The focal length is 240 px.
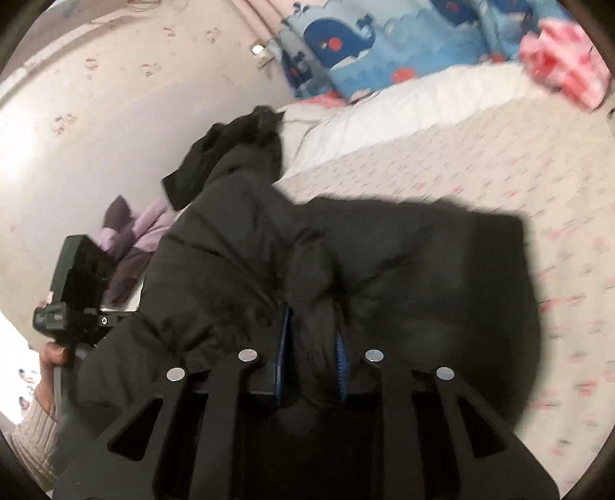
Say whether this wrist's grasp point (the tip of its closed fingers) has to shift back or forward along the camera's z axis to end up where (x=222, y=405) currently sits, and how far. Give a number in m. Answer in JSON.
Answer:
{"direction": "back", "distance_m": 0.072}

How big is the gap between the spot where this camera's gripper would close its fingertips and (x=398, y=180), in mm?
322

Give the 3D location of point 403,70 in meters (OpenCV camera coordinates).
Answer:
(0.355, -0.668, 0.635)

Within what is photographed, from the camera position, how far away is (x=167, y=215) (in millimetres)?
577

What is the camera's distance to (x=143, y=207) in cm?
80.6

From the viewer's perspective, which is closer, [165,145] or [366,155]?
[366,155]

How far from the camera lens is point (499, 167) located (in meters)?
0.236

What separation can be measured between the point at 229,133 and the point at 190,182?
0.247m

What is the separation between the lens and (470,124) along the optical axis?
1.145ft

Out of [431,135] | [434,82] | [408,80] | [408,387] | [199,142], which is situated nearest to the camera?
[408,387]

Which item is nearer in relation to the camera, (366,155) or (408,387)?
(408,387)

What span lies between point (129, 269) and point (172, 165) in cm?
62.1

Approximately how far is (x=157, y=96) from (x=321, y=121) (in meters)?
0.823

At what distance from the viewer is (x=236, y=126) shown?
686mm

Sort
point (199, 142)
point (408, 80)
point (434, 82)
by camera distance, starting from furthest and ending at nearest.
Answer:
point (199, 142) → point (408, 80) → point (434, 82)

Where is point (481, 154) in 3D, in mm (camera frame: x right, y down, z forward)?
(271, -150, 274)

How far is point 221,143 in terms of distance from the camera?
682 millimetres

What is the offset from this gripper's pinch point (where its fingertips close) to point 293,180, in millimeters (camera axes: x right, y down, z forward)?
(-39, -244, 546)

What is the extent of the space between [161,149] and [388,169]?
0.968m

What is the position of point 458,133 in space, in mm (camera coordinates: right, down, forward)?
(297, -230, 353)

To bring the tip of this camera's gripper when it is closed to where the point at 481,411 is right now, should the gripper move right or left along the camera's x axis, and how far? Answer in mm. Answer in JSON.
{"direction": "right", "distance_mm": 51}

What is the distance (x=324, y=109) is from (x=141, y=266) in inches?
34.09

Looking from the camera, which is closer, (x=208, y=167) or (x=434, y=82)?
(x=434, y=82)

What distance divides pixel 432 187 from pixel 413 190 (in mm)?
31

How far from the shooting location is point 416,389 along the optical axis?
66 millimetres

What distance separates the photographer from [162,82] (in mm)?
804

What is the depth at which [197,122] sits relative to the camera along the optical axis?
3.218 feet
